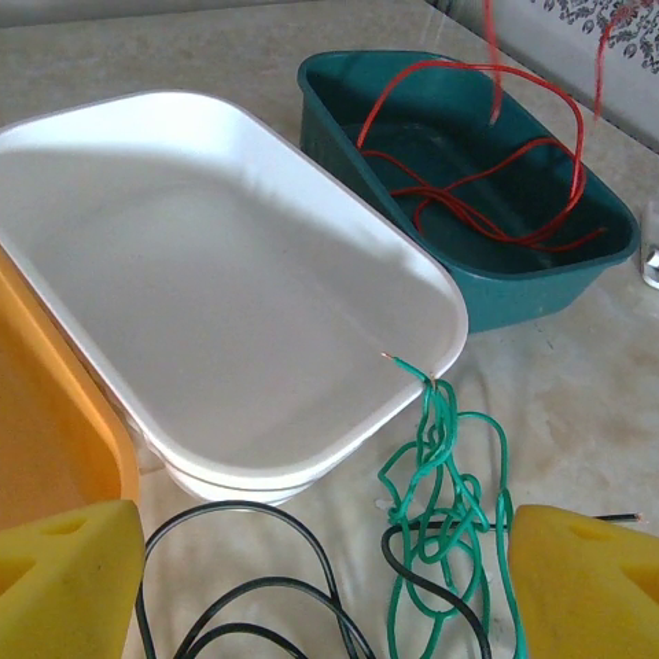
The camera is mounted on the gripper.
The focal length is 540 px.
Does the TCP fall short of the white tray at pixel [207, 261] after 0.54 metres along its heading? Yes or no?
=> no
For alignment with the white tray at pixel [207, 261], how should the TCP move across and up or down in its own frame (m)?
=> left by 0.072 metres; down by 0.033 metres
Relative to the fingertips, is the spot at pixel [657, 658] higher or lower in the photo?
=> lower
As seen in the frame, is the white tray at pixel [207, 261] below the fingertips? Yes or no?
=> no
